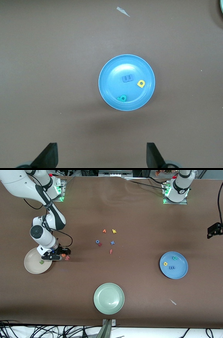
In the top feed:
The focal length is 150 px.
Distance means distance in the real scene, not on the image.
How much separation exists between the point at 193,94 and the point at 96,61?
1.243 feet

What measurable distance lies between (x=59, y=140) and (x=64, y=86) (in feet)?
0.68

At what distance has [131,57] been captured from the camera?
52.6 centimetres

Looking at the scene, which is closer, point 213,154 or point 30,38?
point 30,38

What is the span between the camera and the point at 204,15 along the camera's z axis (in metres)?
0.53

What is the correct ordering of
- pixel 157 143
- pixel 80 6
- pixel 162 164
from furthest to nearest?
pixel 157 143 → pixel 80 6 → pixel 162 164

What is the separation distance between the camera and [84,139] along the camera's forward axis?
56.8 centimetres

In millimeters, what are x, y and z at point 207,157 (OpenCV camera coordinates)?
(378, 285, 574)

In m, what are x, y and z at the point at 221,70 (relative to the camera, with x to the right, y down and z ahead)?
(0.405, -0.049, 0.547)

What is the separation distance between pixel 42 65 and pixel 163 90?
45.0 centimetres

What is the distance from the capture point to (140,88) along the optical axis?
0.55 meters

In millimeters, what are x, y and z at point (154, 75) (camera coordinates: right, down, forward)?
(157, -32, 549)

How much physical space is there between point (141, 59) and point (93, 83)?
190 mm

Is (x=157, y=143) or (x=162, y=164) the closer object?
(x=162, y=164)

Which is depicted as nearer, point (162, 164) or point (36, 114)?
point (162, 164)

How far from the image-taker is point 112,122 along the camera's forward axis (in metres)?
0.56

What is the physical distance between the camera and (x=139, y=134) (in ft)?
1.86

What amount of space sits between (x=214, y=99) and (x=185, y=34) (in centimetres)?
26.3

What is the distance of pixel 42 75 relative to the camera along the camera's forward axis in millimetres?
548

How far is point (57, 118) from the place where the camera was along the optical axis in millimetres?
561

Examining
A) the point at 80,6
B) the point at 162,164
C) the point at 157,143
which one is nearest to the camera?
the point at 162,164

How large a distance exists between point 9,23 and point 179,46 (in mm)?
605

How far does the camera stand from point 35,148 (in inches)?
22.48
